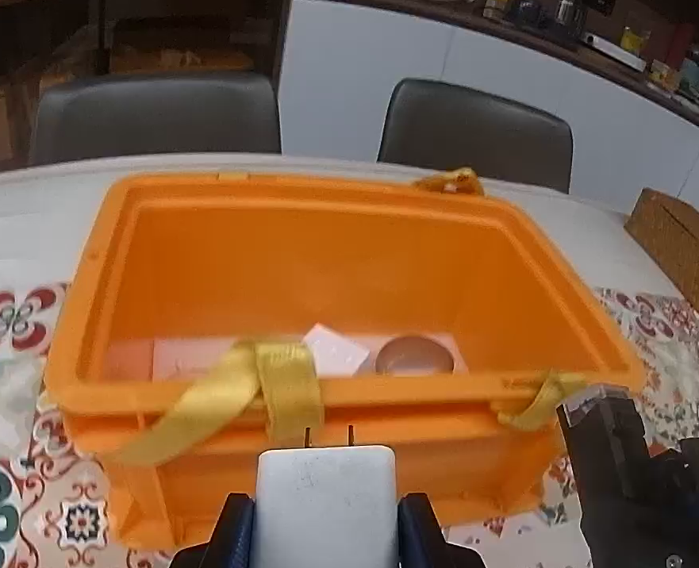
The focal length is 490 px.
Between the orange plastic crate at [438, 460] and the spot at [324, 544], which is further from where the shot was taken?
Answer:
the orange plastic crate
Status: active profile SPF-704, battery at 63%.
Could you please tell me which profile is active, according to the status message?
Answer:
SPF-704
What's the range from the camera to the woven box at [693, 251]? Roughly is fine.
Answer:
26 inches
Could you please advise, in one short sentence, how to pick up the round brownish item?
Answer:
Grip it gently by its sides and lift it straight up.
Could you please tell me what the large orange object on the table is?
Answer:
An open plastic bin
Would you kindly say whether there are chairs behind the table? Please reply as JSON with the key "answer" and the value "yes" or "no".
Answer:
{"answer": "yes"}
Please give distance of the woven box at [693, 251] from the white packet at [336, 347]. Roughly is fine.
Answer:
26 inches
Could you estimate how far the round copper-coloured lid at [412, 354] is from the camera? Roughly is fine.
Answer:
14 inches
